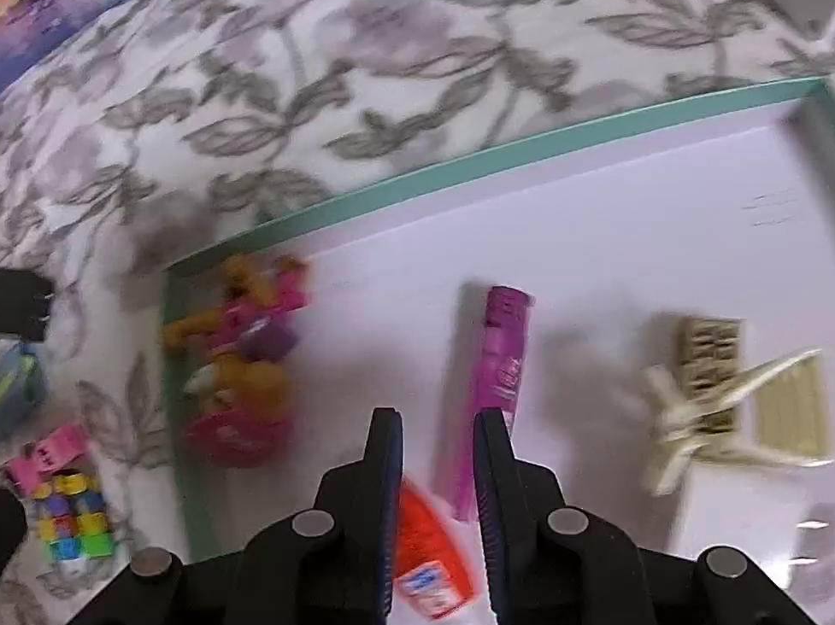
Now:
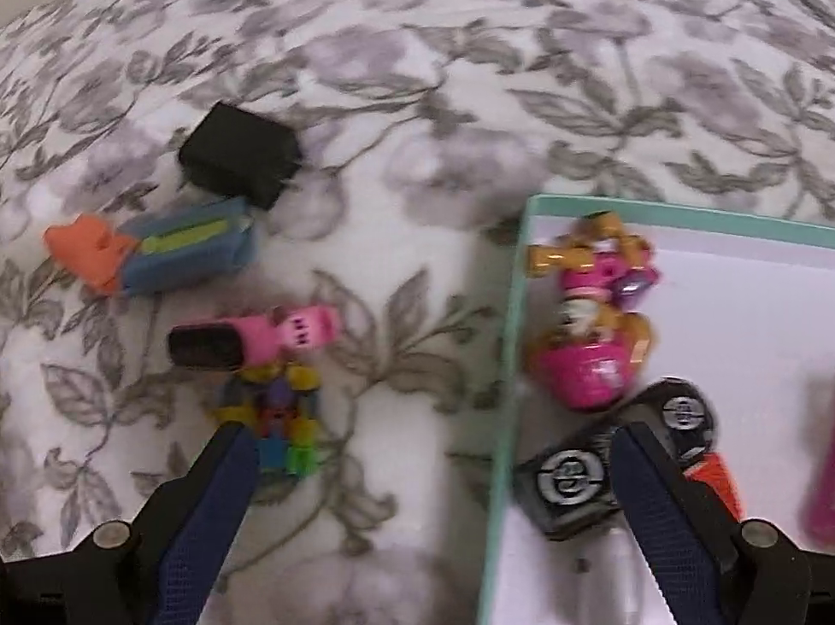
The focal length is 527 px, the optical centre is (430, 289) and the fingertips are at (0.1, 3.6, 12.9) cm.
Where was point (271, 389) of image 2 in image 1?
[51, 502]
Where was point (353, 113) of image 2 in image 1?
[77, 224]
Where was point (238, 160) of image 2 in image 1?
[4, 317]
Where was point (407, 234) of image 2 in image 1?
[125, 325]
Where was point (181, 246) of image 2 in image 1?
out of view
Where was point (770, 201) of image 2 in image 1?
[464, 127]
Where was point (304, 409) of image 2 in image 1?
[84, 507]
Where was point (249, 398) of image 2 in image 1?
[45, 511]
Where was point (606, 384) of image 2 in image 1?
[233, 448]
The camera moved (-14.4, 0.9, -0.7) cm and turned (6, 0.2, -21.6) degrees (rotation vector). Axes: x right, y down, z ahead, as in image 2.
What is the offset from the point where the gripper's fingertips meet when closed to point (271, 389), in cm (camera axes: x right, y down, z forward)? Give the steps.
Match in image 1: (51, 502)
Lens distortion: too large to triangulate
Estimated depth ≈ 17.5 cm
Right of the camera ≈ -5.5 cm
Down from the camera ≈ 3.5 cm
From the fingertips = (right, down, depth) - fingertips = (-5.5, 3.5, 17.5) - (0.1, 3.6, 12.9) = (-5.6, -0.1, 4.6) cm
Between the fingers? no
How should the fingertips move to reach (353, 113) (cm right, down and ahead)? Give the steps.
Match in image 1: (77, 224)
Lens distortion: too large to triangulate
Estimated depth ≈ 26.3 cm
Right of the camera ≈ -4.0 cm
Down from the camera ≈ -9.2 cm
From the fingertips = (right, down, depth) - fingertips = (-4.0, -9.2, 26.3) - (0.1, 3.6, 12.9) = (-4.1, -12.8, 13.4) cm
Between the fingers? no
